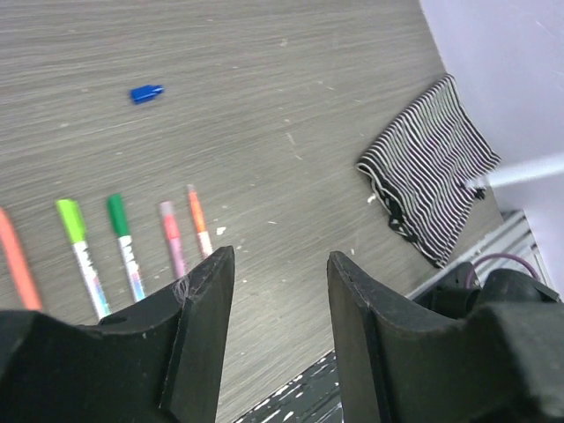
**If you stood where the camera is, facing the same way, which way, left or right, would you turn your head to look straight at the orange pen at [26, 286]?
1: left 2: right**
1

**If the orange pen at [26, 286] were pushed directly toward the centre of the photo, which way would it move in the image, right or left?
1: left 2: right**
2

